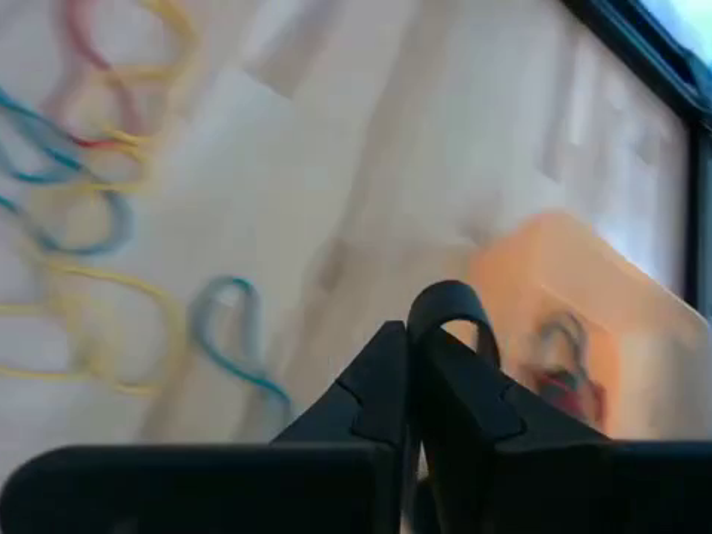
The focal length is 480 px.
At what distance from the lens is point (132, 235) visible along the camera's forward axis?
23.1 cm

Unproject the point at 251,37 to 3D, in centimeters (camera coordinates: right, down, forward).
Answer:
(-6.1, -13.5, 28.5)

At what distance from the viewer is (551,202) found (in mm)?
387

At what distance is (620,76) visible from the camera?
0.491 m

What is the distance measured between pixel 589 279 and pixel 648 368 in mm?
107

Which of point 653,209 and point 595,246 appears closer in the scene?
point 595,246

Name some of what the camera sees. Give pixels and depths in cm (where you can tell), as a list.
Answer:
- bin (598,297): 35.5 cm
- dark rubber band (472,303)

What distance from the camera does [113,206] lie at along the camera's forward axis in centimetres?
22.9

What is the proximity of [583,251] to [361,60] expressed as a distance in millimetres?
194

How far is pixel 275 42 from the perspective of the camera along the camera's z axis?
0.292 m

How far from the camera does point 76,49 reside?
236mm

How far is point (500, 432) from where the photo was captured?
62 mm

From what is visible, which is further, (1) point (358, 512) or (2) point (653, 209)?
(2) point (653, 209)

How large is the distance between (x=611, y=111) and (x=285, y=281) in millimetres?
389

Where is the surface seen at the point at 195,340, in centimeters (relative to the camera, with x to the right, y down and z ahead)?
(-7.7, 3.5, 23.4)

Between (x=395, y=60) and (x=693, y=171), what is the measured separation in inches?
15.19

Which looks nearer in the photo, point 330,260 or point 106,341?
point 106,341

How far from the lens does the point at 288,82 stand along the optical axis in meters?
0.291
